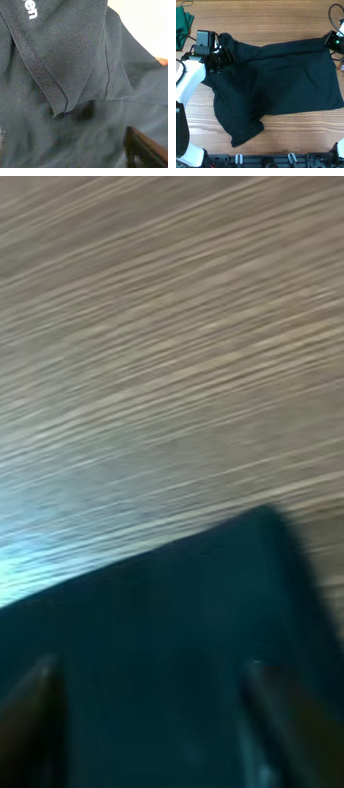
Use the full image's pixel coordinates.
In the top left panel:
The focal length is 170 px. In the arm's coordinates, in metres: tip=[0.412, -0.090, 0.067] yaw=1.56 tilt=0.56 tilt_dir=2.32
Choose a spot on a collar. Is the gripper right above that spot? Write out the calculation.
Collar: pixel (49, 59)
Going straight down, the gripper lands at: (31, 102)
Offset right in the picture ≈ 0.012 m
Offset up in the picture ≈ 0.043 m
Picture right, in the arm's axes = (cos(yaw), sin(yaw)) = (cos(1.56), sin(1.56)) = (0.011, 1.000)
Picture up, in the arm's axes = (-sin(yaw), cos(yaw)) = (-1.000, 0.011)
Move = offset right * picture right + offset up * picture up = 0.012 * (0.011, 1.000) + 0.043 * (-1.000, 0.011) = (-0.043, 0.012) m
Target = tip + move = (0.412, -0.090) + (-0.043, 0.012) = (0.369, -0.078) m
Length of the move = sqrt((-0.043)^2 + 0.012^2) = 0.045 m
Lined up (within 0.02 m)? 0.045 >= 0.02, so no
